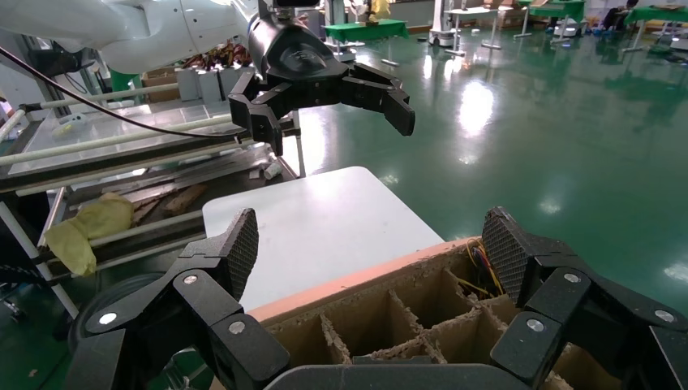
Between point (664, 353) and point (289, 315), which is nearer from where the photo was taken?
point (664, 353)

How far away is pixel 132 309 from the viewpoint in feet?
0.29

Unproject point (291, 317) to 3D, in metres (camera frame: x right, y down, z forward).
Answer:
(-0.059, 0.128, 0.383)

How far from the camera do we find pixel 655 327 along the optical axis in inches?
3.20

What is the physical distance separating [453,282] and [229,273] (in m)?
0.38

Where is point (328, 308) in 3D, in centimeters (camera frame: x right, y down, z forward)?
(-2.0, 12.2, 39.6)

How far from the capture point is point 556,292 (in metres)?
0.09

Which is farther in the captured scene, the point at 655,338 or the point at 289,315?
the point at 289,315

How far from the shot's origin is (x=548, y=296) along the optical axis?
0.09 meters

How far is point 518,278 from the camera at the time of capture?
0.383 ft

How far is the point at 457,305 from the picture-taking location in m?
0.43

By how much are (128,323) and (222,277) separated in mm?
32

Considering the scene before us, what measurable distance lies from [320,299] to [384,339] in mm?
116

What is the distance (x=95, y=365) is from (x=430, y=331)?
0.35 m

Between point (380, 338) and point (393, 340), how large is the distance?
0.02m

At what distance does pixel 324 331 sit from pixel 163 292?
303 millimetres

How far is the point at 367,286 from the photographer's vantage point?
0.42 m

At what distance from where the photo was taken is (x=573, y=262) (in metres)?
0.11

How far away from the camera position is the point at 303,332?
0.39 m

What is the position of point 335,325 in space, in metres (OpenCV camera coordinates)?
(-0.013, 0.146, 0.408)
